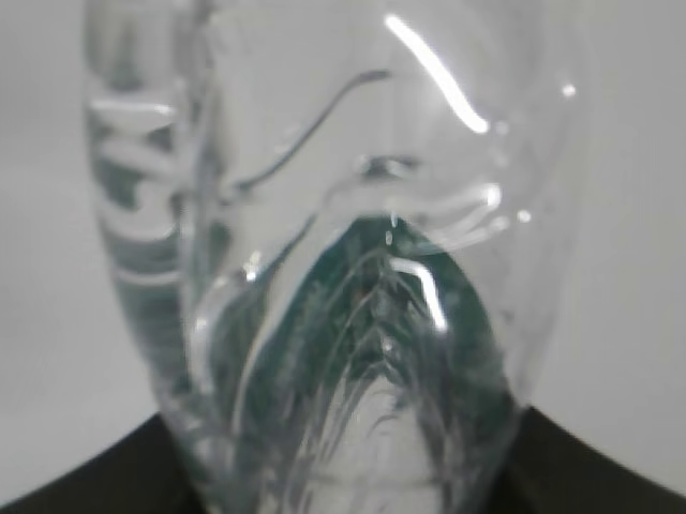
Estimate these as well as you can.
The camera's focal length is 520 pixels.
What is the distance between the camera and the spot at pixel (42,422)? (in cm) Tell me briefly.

39.8 cm, roughly.

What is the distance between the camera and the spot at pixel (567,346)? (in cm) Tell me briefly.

34.5 cm, roughly.

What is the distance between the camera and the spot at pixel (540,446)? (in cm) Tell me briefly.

7.3 cm, roughly.

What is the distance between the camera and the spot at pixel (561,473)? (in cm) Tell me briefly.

6.6 cm, roughly.

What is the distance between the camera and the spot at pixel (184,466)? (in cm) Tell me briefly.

6.8 cm, roughly.

